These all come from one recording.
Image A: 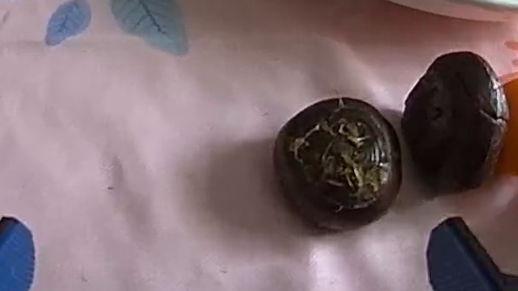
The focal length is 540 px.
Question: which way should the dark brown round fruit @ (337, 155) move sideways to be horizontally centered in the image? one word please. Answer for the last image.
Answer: left

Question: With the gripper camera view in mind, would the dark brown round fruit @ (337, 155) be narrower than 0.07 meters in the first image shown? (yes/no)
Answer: yes

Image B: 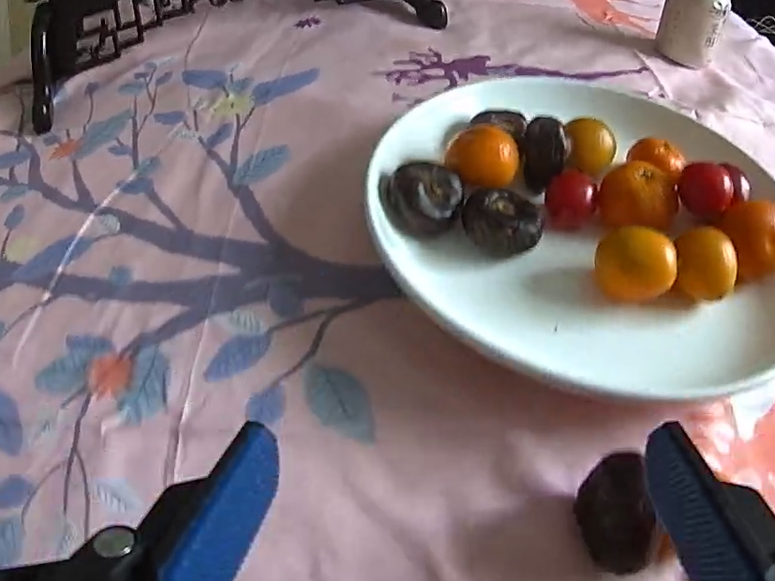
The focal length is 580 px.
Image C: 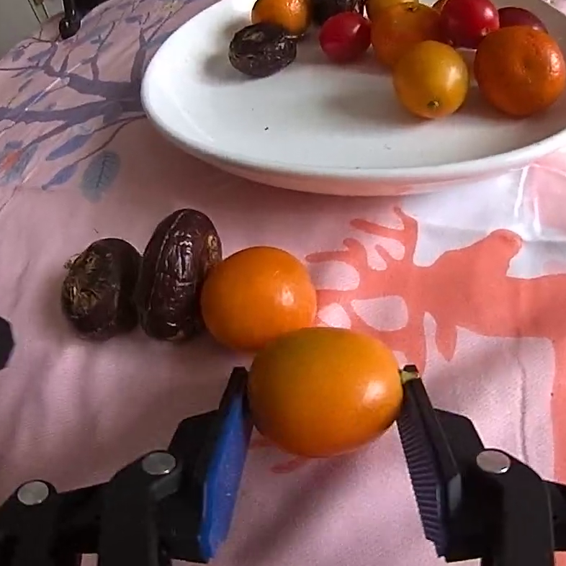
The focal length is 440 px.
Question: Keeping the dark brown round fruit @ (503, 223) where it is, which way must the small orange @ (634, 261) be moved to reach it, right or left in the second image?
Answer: left

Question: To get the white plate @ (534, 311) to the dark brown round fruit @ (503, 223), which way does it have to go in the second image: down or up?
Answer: up

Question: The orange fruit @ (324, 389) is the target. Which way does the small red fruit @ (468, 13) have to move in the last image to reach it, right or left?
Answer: left

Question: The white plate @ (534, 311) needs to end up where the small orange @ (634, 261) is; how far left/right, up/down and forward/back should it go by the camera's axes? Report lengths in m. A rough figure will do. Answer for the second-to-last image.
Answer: 0.05 right, 0.02 up, 0.01 back

